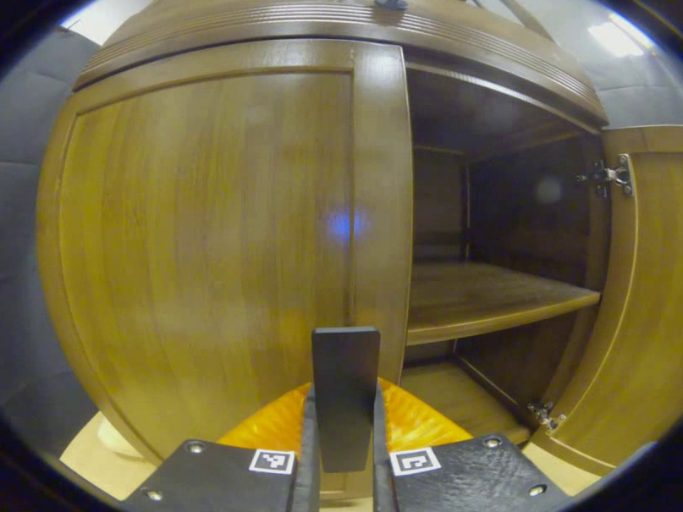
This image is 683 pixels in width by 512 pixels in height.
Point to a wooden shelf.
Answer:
(483, 298)

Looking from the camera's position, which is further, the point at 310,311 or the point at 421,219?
the point at 421,219

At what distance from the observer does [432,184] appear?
540mm

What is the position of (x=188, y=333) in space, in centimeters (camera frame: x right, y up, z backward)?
(-12.3, -7.2, -18.6)

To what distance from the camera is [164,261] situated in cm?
17.6

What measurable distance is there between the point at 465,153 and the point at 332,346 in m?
0.532

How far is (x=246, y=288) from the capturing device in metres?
0.188

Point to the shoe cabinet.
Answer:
(336, 24)

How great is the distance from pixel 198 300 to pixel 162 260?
0.046 metres

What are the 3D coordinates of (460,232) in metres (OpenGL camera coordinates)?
(0.265, 0.058, -0.557)

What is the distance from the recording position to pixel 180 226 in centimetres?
17.5

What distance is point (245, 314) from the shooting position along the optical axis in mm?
191

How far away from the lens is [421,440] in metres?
0.070

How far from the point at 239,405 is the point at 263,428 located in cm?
15.7

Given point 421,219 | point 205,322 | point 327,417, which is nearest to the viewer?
point 327,417

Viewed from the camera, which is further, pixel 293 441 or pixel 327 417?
pixel 327 417

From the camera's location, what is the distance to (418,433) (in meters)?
0.075

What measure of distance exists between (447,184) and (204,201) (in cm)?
51.6

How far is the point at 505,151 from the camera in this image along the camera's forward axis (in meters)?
0.351
